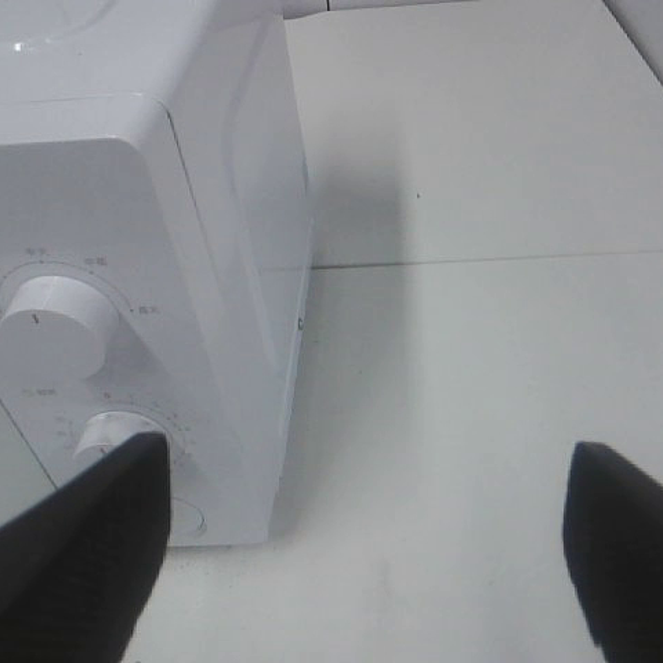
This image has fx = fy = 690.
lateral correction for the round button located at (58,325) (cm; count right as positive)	-10.3
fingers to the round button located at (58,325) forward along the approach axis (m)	0.117
